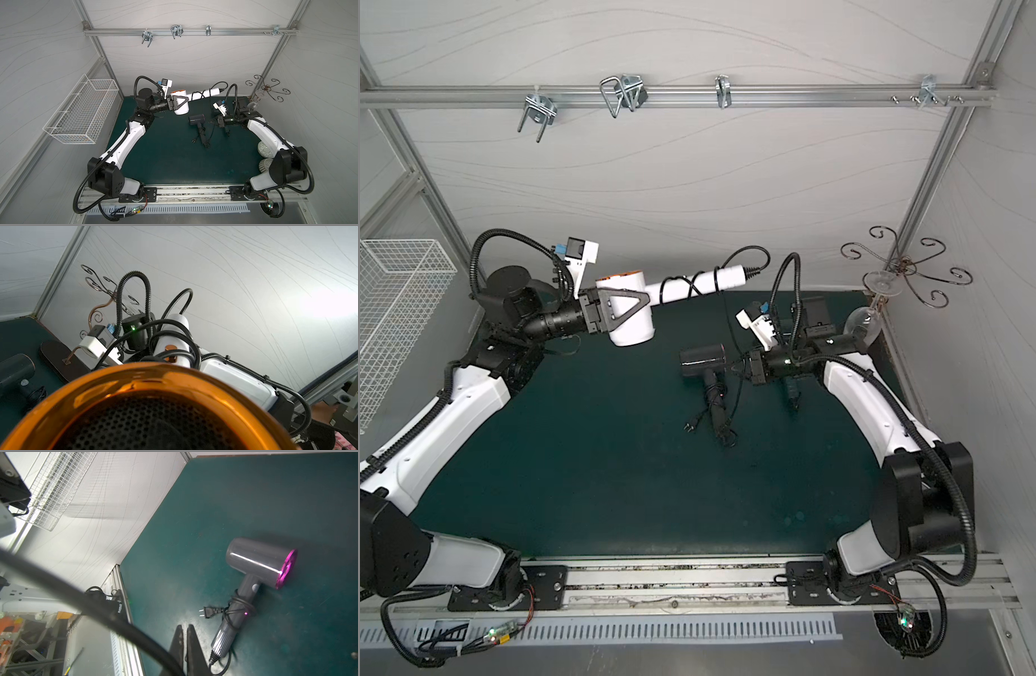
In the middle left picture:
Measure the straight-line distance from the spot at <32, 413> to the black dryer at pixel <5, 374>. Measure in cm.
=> around 47.7 cm
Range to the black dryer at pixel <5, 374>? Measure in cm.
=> around 36.4 cm
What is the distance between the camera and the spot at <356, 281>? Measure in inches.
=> around 27.4 in
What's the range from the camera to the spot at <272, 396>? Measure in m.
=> around 0.427 m
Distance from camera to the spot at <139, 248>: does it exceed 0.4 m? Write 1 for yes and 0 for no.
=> 1
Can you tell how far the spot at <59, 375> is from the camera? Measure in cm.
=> around 54.9 cm
